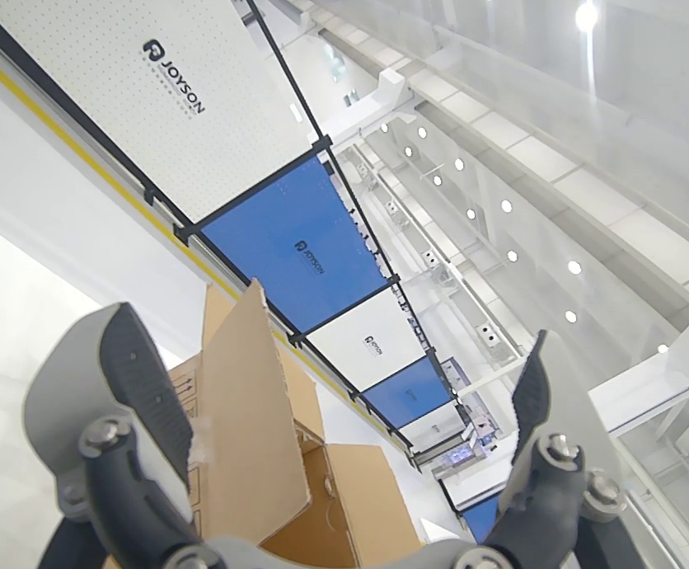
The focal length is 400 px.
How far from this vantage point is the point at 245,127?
238.2cm

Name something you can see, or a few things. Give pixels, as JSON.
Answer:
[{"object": "box", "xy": [262, 438]}]

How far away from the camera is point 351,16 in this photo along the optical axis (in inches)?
422.81

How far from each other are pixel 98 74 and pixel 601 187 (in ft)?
29.05

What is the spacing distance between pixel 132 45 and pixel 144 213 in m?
0.88

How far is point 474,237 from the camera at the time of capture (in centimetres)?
980.5

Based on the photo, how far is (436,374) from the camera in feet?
16.50

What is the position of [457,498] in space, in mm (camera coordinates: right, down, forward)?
(2078, 3908, 6880)

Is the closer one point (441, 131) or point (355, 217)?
point (355, 217)

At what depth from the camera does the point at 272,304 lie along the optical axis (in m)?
3.39

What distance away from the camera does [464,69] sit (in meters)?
9.83

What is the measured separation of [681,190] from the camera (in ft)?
23.69

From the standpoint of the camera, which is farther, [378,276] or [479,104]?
[479,104]

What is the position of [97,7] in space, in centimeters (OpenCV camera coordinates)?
(-115.4, -129.7, 182.5)

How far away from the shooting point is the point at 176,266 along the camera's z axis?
2426 millimetres

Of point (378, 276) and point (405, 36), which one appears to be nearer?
point (378, 276)

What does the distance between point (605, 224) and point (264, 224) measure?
741.5cm

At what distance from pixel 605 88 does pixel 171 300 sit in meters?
8.89
